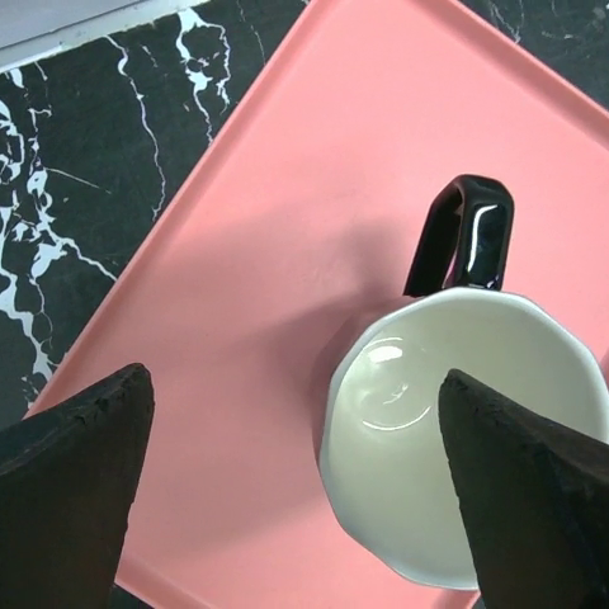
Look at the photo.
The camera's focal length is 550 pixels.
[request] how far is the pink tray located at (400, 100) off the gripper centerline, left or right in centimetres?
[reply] Something like 4.8 centimeters right.
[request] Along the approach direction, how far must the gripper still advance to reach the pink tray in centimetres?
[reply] About 15.8 centimeters, forward only.
